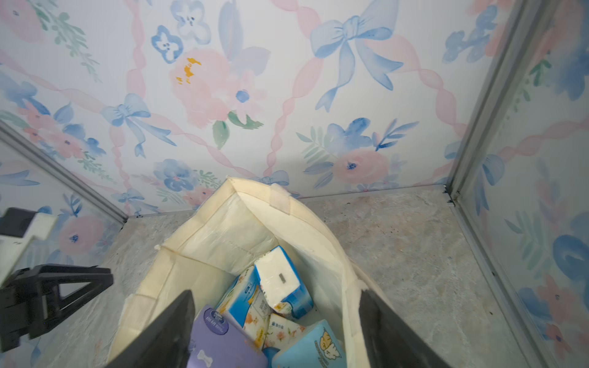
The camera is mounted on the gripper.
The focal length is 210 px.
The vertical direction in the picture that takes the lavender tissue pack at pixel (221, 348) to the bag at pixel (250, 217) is up.
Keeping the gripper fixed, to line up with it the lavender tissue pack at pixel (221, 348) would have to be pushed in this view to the right.
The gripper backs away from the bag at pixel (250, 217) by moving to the right.
